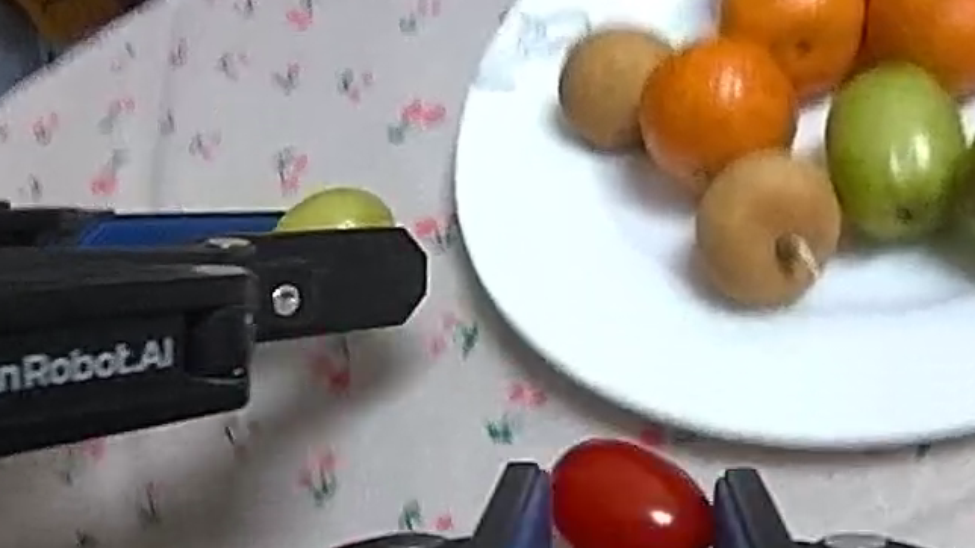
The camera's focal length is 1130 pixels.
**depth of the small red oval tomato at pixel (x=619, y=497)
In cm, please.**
14.5

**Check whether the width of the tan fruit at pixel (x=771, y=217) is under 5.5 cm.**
Yes.

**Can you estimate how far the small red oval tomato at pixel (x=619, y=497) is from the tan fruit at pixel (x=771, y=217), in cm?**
7.4

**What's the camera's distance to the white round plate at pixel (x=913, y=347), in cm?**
19.4

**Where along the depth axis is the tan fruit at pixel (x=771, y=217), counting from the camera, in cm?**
20.4

